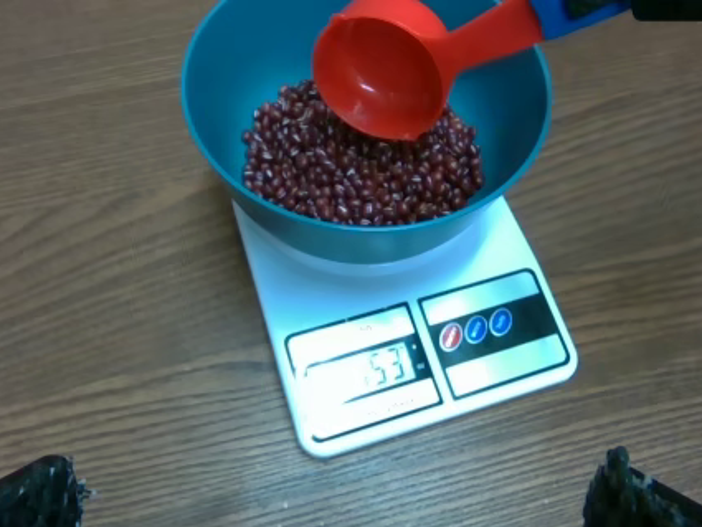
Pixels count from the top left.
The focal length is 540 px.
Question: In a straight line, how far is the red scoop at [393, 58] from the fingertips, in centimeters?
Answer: 20.5 cm.

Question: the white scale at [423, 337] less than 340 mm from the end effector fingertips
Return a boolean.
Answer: true

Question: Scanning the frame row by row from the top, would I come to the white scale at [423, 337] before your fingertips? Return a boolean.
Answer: True.

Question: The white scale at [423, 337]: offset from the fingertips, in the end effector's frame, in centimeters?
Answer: Move the gripper 4.3 cm right, 6.9 cm down and 17.2 cm forward.

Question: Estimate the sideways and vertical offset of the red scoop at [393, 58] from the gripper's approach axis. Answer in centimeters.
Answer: The sideways and vertical offset from the gripper's axis to the red scoop at [393, 58] is 2.4 cm right and 6.3 cm up.

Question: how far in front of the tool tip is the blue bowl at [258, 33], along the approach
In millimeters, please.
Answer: Roughly 244 mm ahead of the tips.

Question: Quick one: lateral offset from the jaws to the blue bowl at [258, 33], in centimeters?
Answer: 4.4 cm left, roughly.

